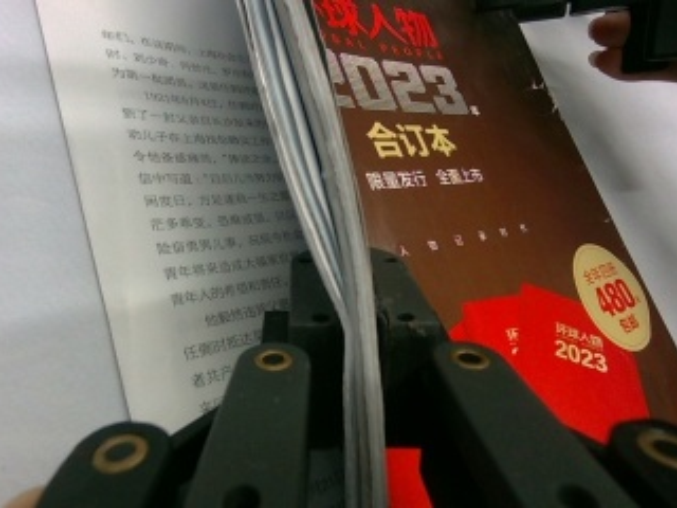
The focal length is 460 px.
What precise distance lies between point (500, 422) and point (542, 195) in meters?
0.17

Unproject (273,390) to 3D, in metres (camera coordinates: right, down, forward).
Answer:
(-0.009, 0.019, 0.064)

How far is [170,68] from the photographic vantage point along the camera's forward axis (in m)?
0.14

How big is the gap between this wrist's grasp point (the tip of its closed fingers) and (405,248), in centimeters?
3.6

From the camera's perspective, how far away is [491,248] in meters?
0.18

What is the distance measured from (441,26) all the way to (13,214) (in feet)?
0.59

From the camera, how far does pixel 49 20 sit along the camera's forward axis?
0.12 metres

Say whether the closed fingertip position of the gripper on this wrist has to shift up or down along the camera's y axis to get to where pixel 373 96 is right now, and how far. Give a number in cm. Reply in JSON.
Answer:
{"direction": "up", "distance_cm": 6.4}

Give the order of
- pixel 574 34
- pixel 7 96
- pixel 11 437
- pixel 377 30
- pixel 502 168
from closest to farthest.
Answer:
pixel 11 437
pixel 7 96
pixel 377 30
pixel 502 168
pixel 574 34

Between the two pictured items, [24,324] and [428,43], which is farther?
[428,43]

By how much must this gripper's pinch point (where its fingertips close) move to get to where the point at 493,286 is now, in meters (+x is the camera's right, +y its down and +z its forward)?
(0.053, 0.004, 0.053)

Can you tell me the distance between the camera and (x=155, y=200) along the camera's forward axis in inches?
4.82

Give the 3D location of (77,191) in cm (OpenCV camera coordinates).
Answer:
(-6.6, -1.6, 11.1)

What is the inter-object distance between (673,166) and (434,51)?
264mm

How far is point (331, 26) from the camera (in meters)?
0.16

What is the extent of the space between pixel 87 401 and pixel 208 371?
0.093 ft

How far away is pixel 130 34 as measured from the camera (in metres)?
0.14

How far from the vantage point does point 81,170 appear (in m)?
0.11

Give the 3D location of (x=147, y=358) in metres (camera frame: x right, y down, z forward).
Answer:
(-0.046, 0.025, 0.107)

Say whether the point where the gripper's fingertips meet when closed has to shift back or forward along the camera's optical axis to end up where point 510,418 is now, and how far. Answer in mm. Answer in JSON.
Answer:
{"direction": "back", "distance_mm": 53}

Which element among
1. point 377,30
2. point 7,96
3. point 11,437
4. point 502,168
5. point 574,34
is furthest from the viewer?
point 574,34

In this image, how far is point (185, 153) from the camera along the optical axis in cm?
13.3

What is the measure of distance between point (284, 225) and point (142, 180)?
0.142 feet

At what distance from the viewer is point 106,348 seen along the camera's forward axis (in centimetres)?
10.3

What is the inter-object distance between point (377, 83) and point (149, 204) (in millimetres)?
95

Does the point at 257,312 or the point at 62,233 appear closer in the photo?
the point at 62,233
